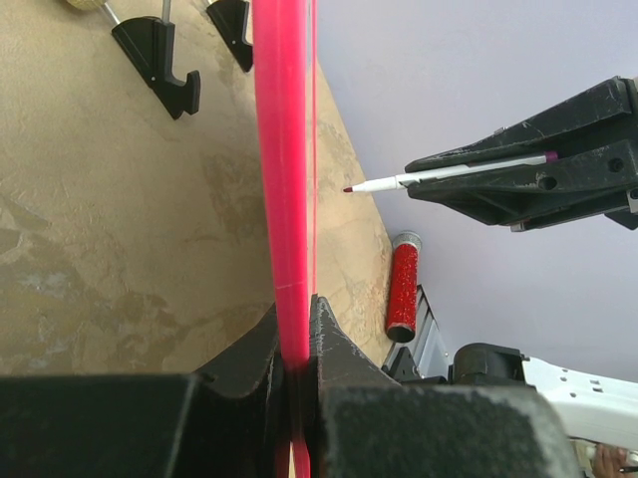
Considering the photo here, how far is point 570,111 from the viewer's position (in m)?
0.217

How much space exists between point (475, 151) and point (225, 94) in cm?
24.6

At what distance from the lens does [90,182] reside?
0.731ft

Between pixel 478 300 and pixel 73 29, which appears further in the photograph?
pixel 478 300

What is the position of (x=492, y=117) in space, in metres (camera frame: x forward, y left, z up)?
(0.605, -0.262, 0.196)

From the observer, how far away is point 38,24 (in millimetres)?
226

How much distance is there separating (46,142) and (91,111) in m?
0.041

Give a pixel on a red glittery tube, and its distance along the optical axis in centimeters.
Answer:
[403,289], 58.2 centimeters

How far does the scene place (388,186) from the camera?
0.835 ft

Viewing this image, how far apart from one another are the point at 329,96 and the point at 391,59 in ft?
0.384

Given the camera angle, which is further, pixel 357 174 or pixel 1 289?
pixel 357 174

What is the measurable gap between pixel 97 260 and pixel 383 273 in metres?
0.444

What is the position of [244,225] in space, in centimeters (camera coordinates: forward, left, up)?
(33.6, 7.0, 1.4)

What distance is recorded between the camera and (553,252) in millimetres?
627

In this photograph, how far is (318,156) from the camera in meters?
0.525

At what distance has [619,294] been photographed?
0.612 meters

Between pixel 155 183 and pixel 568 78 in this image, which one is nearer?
pixel 155 183

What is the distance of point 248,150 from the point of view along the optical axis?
14.83 inches
